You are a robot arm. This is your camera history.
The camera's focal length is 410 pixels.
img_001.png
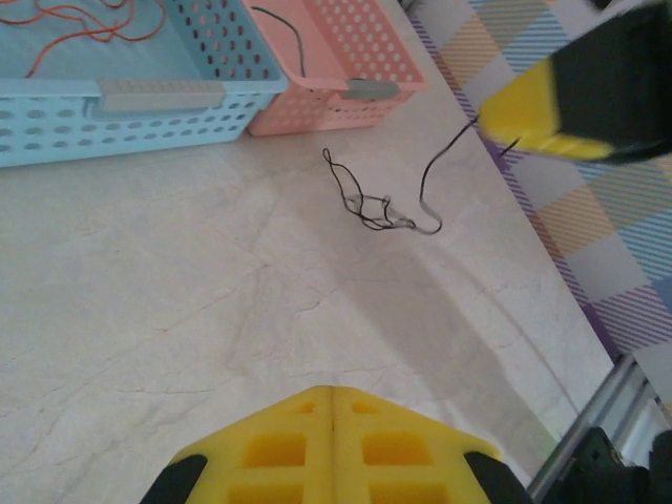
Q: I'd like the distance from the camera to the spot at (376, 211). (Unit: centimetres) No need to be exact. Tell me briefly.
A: 44 cm, roughly.
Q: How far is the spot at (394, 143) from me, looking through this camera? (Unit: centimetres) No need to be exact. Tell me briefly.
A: Close to 52 cm.
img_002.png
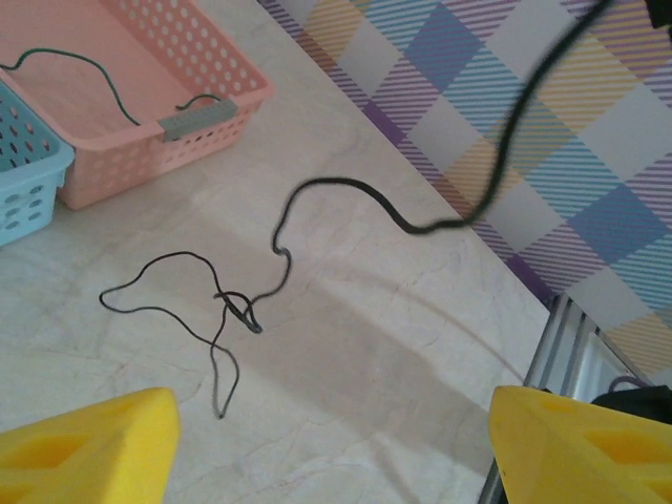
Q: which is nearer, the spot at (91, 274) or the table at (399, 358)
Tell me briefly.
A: the spot at (91, 274)
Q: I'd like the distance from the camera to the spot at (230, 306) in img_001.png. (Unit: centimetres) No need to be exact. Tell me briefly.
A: Its depth is about 30 cm.
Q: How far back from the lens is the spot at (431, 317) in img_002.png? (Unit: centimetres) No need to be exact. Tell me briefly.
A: Depth: 46 cm.
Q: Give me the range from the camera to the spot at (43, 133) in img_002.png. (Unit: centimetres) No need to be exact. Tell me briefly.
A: Around 26 cm.
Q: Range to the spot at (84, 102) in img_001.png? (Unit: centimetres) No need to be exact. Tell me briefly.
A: The spot at (84, 102) in img_001.png sits about 23 cm away.
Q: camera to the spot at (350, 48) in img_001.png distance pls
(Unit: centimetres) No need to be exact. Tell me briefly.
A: Close to 51 cm.
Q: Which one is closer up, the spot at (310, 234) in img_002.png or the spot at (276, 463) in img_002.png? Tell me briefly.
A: The spot at (276, 463) in img_002.png is nearer.
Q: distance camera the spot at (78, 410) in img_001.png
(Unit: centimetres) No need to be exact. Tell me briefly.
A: Close to 22 cm.
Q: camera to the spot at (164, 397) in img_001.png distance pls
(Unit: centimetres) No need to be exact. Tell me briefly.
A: 25 cm or so.
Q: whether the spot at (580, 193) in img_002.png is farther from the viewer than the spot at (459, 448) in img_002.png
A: Yes.
